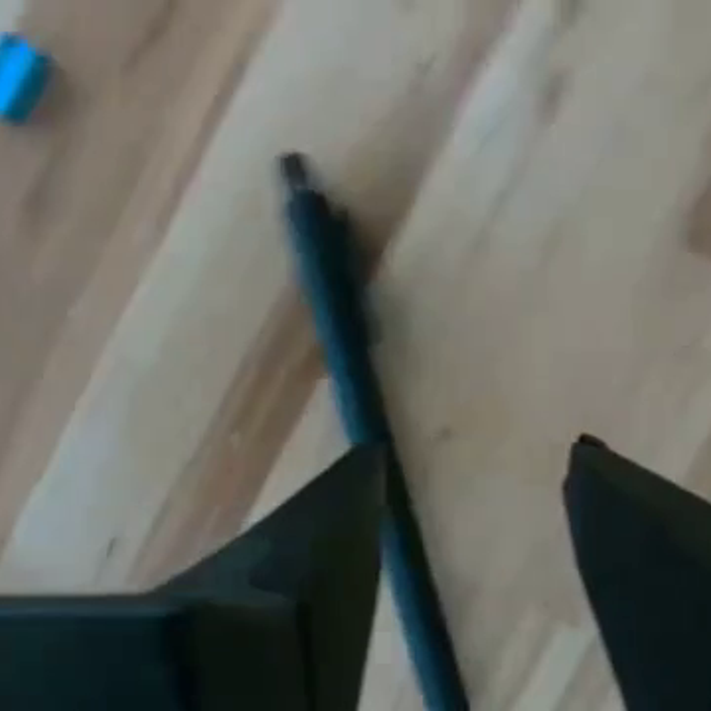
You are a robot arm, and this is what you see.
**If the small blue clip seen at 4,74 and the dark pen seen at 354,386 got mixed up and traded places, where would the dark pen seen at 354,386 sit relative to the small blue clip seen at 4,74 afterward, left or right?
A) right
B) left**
B

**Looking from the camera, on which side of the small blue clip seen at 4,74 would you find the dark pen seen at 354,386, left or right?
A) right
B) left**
A

